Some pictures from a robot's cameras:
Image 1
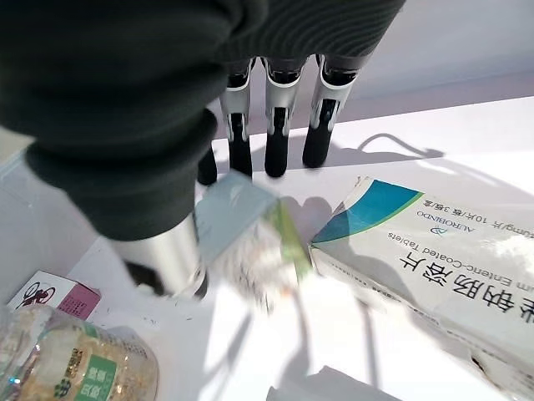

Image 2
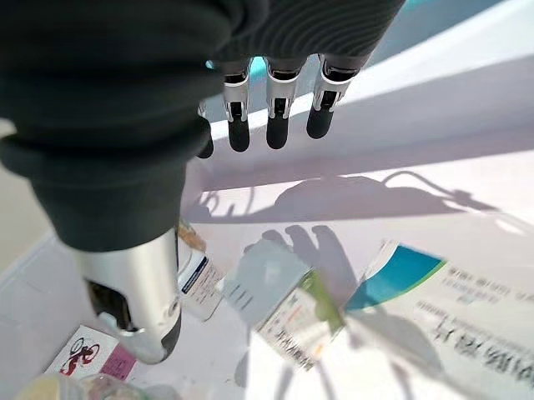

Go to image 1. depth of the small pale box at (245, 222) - 10.3 centimetres
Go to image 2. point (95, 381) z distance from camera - 12.1 centimetres
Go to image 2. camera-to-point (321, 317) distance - 13.6 centimetres
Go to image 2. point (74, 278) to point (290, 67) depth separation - 14.6 centimetres
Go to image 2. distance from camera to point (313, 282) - 12.4 centimetres
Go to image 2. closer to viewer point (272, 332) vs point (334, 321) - point (272, 332)
